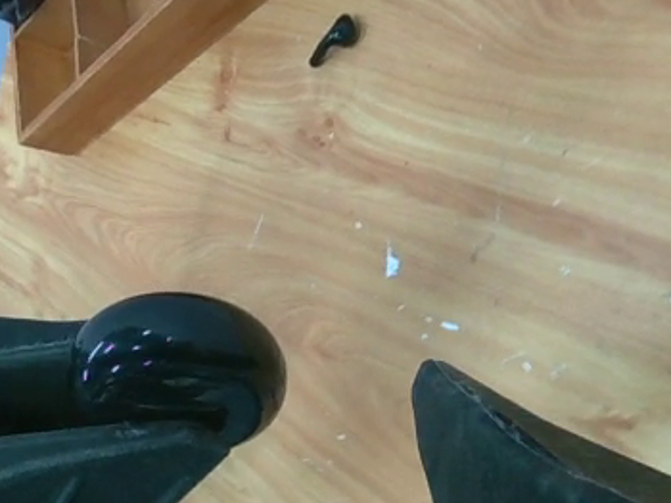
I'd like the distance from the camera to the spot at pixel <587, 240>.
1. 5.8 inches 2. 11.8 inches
2

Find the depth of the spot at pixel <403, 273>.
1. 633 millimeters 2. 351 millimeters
2

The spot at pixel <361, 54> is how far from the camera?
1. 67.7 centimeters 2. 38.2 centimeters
2

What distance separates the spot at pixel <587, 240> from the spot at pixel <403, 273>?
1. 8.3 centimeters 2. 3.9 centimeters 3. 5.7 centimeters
1

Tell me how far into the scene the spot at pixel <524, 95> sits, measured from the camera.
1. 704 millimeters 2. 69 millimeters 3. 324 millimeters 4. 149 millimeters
3

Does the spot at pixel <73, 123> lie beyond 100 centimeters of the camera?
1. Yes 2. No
2

